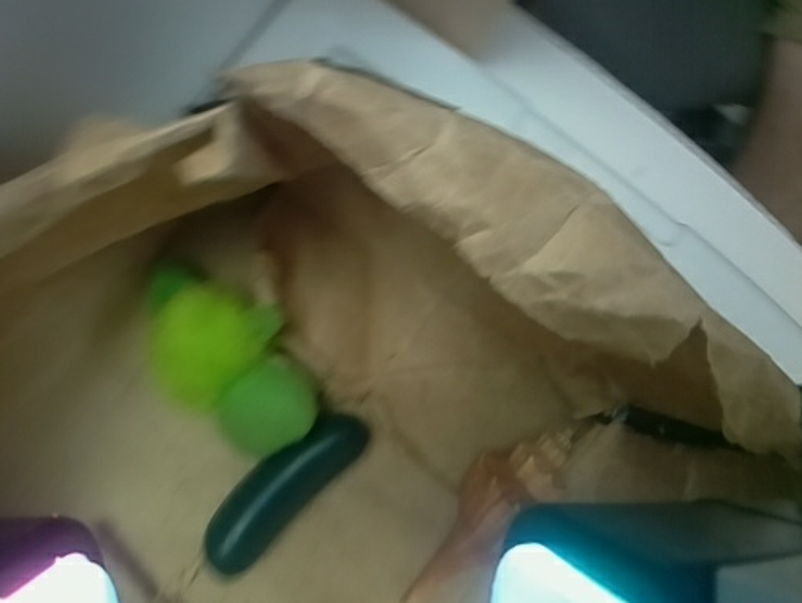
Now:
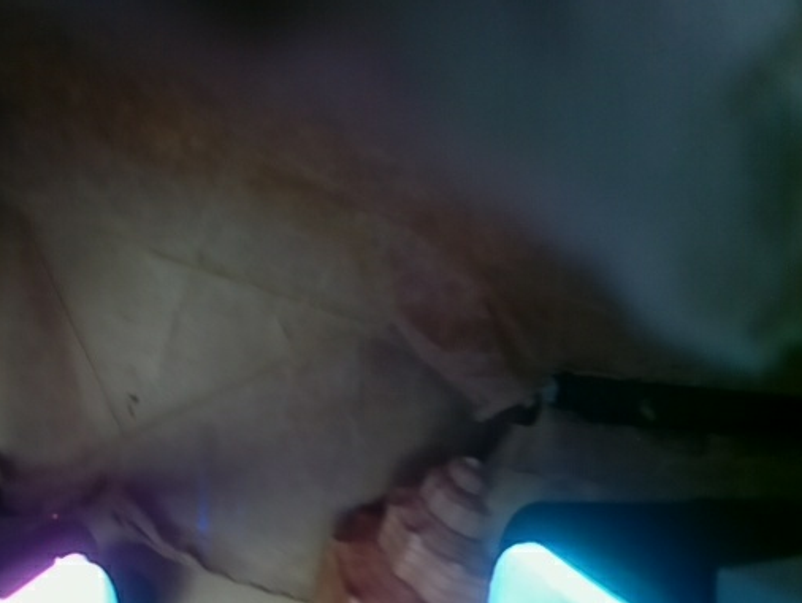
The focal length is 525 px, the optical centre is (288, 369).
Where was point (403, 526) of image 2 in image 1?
[524, 453]
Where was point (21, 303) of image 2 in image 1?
[353, 290]
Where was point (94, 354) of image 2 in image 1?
[381, 326]
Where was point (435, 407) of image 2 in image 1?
[551, 408]
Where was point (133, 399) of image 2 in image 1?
[392, 356]
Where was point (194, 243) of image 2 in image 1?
[447, 284]
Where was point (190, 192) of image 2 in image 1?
[453, 258]
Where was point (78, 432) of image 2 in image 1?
[362, 363]
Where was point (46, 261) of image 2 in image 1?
[371, 273]
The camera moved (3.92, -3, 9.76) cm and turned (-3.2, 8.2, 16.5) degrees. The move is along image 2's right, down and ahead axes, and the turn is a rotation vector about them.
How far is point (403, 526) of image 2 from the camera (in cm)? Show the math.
Match in image 1: (524, 453)
Lens distortion: small
Corrected for the turn = (524, 453) rotated by (3.2, -8.2, -16.5) degrees = (448, 364)
Shift in y = 364 - 526 = -162 px
Pixels from centre = 364 - 369 = -5 px
Depth = (focal length × move down - pixels from centre × move ahead) / shift = (525 × (-3) - (-5) × 9.76) / (-162) = (-1575 - (-48.8)) / (-162) = -1526.2 / (-162) = 9.4 cm
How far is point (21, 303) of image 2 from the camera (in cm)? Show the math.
Match in image 1: (353, 290)
Lens distortion: small
Corrected for the turn = (353, 290) rotated by (3.2, -8.2, -16.5) degrees = (249, 256)
Shift in x = 249 - 21 = 228 px
Pixels from centre = 249 - 288 = -39 px
Depth = (focal length × move right - pixels from centre × move ahead) / shift = (525 × 3.92 - (-39) × 9.76) / 228 = (2058 - (-380.64)) / 228 = 2438.64 / 228 = 10.7 cm
